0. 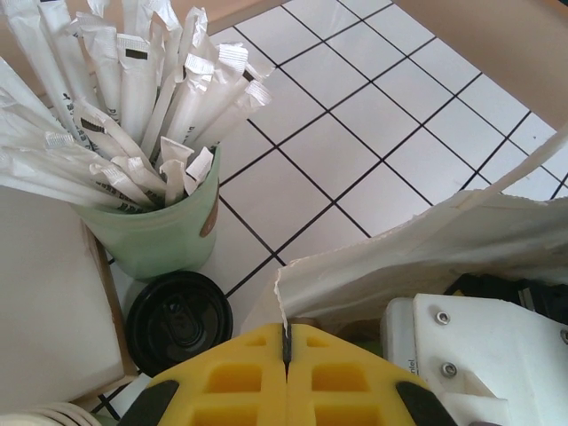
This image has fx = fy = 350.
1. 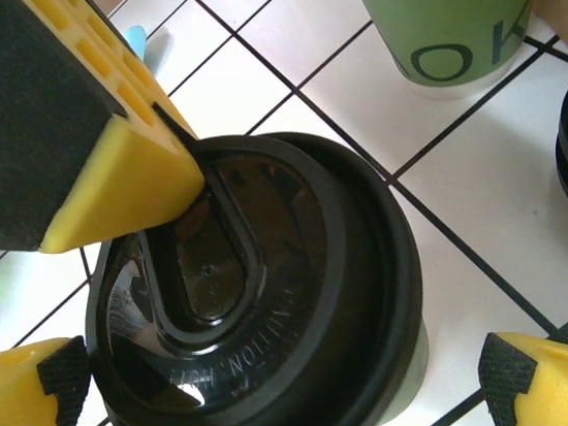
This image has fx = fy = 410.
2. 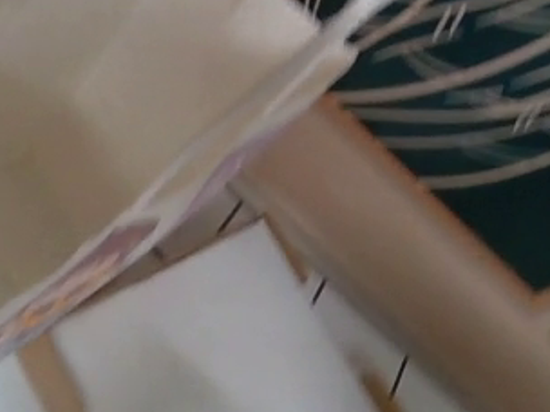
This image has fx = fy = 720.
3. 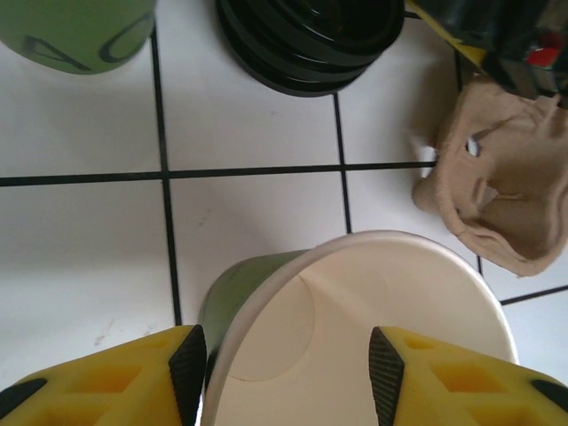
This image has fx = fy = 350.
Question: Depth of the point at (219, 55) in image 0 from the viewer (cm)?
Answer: 17.1 cm

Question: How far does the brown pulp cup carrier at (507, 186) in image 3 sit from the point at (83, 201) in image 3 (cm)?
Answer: 25.5 cm

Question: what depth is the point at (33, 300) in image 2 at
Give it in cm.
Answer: 21.7 cm

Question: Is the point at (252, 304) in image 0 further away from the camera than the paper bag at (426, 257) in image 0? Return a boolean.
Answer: True

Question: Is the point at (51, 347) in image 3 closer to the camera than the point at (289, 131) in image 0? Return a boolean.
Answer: True

